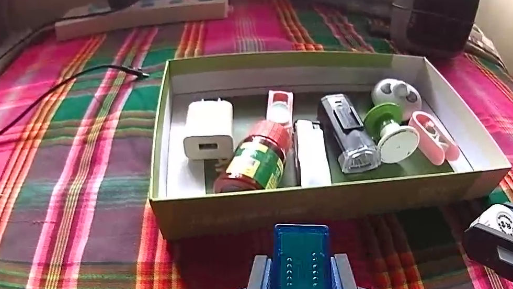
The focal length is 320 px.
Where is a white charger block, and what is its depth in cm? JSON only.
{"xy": [209, 139], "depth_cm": 20.1}
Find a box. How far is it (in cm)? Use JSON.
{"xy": [186, 209], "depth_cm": 15.2}
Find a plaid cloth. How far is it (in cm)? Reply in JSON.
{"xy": [35, 259], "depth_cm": 14.5}
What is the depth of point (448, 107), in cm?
26.6
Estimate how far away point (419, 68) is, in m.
0.295
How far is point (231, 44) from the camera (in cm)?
32.3
